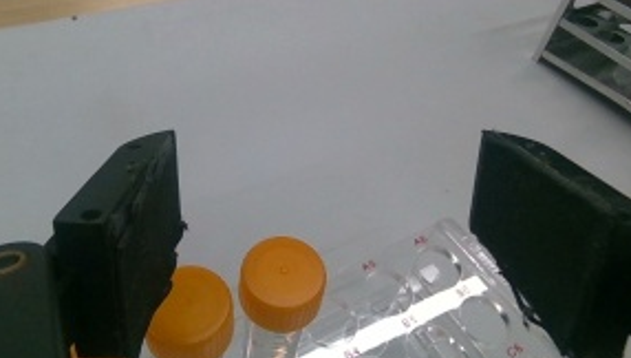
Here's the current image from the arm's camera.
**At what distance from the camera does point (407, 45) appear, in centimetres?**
Somewhere near 41.4 cm.

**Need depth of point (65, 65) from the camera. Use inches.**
13.4 in.

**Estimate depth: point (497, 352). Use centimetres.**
Maybe 16.6 cm.

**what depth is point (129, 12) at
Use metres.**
About 0.399 m.

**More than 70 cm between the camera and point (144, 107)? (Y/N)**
N.

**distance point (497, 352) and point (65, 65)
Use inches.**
Straight line: 13.2 in.

